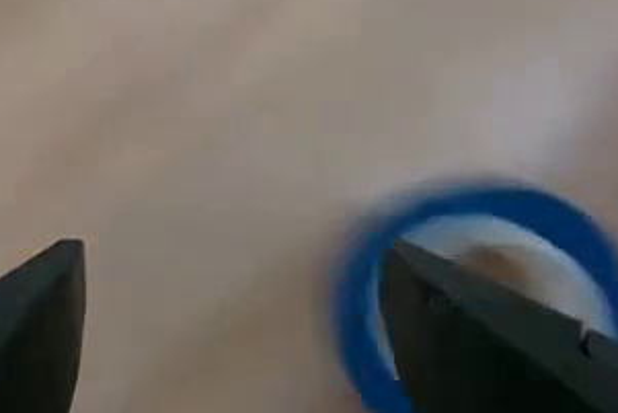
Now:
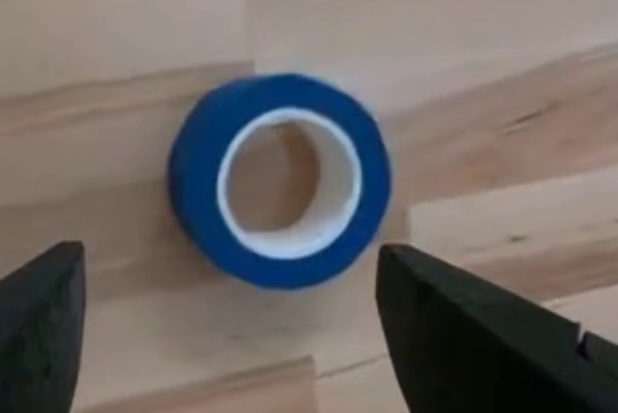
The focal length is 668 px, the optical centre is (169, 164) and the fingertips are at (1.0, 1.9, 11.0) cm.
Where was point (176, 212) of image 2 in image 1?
[353, 380]
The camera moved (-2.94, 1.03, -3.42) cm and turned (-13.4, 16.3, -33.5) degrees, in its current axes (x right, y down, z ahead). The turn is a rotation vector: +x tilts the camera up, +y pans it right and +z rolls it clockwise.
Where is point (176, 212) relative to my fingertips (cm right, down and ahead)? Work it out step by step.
Match in image 1: (353, 380)
Lens distortion: small
With the camera's turn undone = (353, 380) rotated by (13.4, -16.3, 33.5) degrees = (68, 230)
Disparity in x = 68 - 176 = -108 px
Pixels from centre = 68 - 169 = -101 px
Depth = (focal length * move right - pixels from centre * move ahead) / disparity = (668 * (-2.94) - (-101) * (-3.42)) / (-108) = (-1963.92 - 345.42) / (-108) = -2309.34 / (-108) = 21.4 cm
Right of the camera = (x - centre x) * depth / focal length = (176 - 169) * 21.4 / 668 = 0.2 cm
Down from the camera = (y - centre y) * depth / focal length = (212 - 164) * 21.4 / 668 = 1.5 cm
Offset = (right, down, depth) - fingertips = (0.2, 1.5, 21.4) - (1.0, 1.9, 11.0) = (-0.8, -0.4, 10.4) cm
Between the fingers? no
